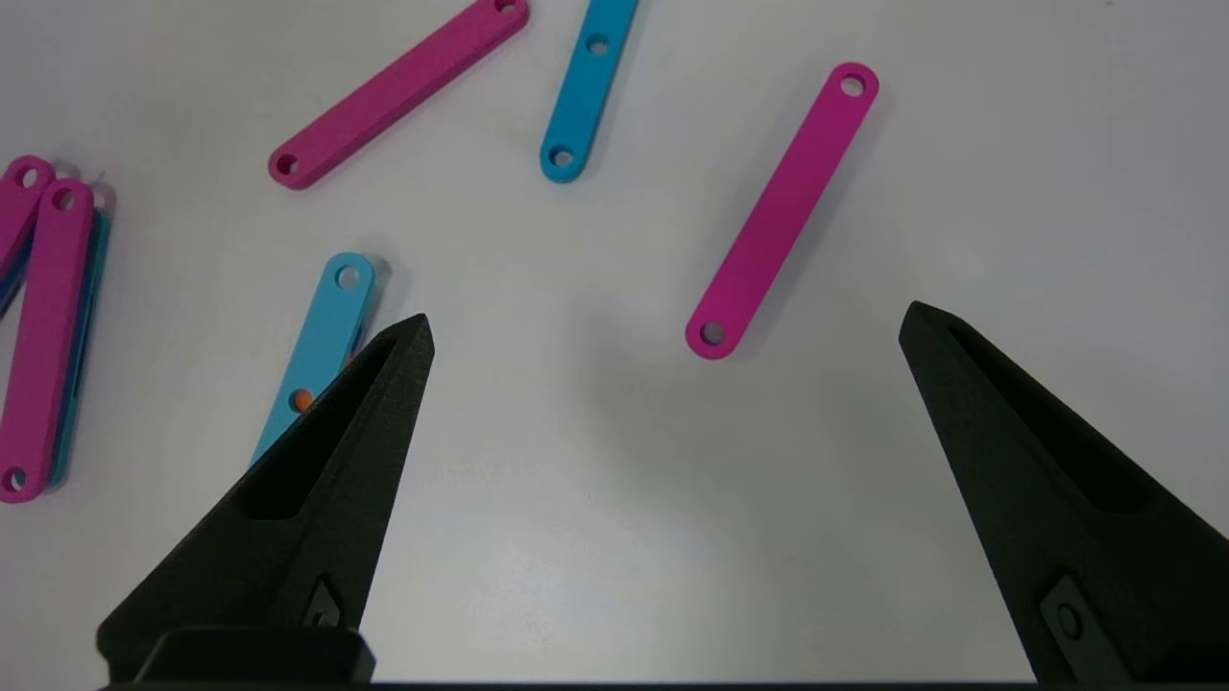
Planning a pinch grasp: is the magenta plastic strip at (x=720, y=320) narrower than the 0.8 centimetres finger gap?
Nope.
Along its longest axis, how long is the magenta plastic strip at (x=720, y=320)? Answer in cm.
~13.0 centimetres.
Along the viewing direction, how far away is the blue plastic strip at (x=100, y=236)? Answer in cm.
~26.0 centimetres.
